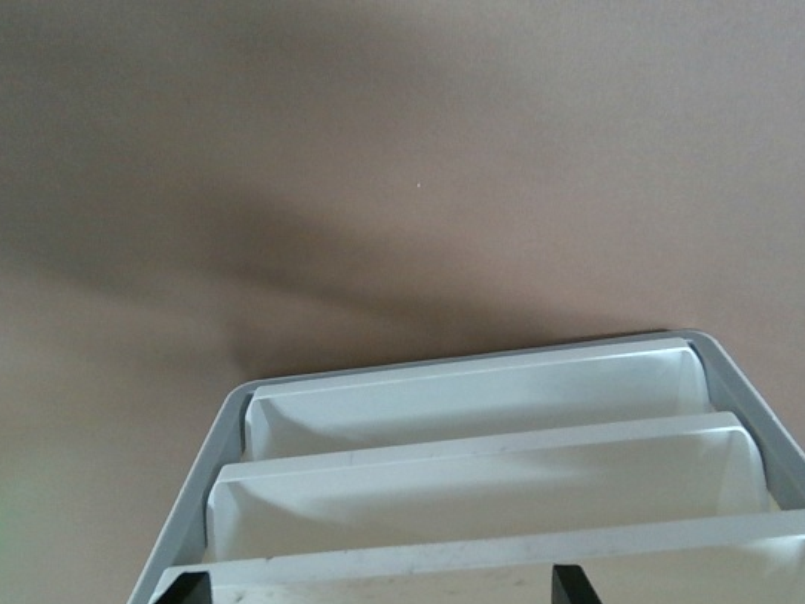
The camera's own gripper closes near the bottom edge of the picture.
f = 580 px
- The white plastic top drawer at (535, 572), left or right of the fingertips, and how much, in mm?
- right: 51 mm
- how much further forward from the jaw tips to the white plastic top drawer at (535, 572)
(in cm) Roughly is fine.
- roughly 4 cm
